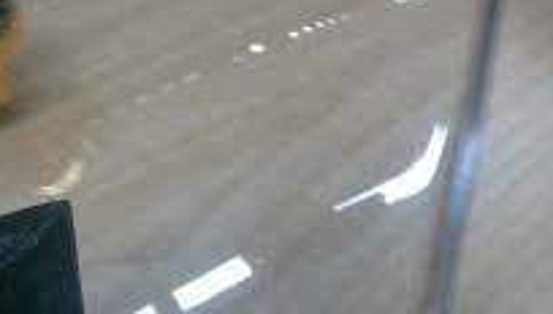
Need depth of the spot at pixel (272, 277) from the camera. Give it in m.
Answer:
0.135
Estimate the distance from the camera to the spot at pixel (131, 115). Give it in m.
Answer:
0.166
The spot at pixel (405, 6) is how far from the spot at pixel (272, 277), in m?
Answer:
0.095
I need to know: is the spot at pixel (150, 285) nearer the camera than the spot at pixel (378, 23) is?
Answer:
yes
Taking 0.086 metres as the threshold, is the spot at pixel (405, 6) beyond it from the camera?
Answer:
yes
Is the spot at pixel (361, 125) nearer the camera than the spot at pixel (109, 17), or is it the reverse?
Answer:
spot at pixel (361, 125)
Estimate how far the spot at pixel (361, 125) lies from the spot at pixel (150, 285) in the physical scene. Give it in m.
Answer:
0.068
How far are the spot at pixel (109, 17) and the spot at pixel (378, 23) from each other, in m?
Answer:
0.082
